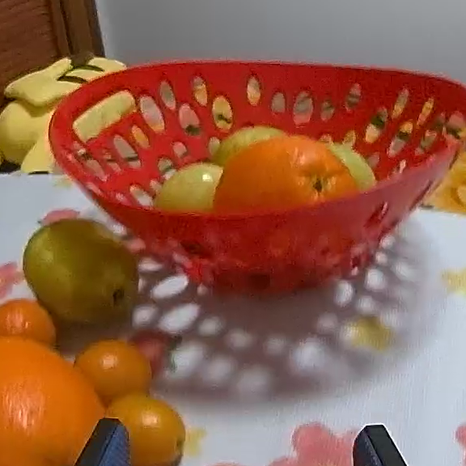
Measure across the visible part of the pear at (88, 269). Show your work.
Real size ~ 5.5 cm
Edge pixels: (43, 306), (123, 242)
Size in pixels = sqrt((123 - 43)**2 + (306 - 242)**2) = 102 px
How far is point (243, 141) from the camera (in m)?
0.323
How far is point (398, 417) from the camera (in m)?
0.219
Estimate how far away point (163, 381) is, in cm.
24.7
